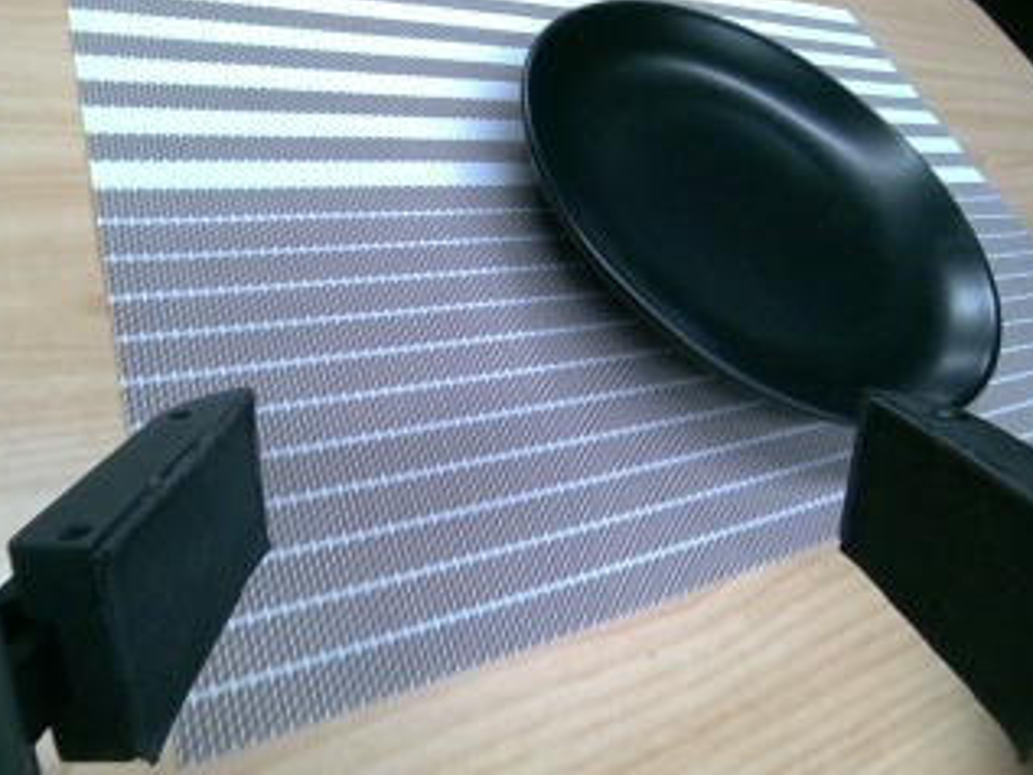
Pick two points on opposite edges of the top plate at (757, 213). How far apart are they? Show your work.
True span ≈ 20.5 cm
Opposite edges: (539, 37), (979, 389)
Span in pixels = √((979 - 539)² + (389 - 37)²) = 563 px
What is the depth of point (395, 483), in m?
0.185
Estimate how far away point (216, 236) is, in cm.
20.4
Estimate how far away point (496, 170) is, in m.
0.259
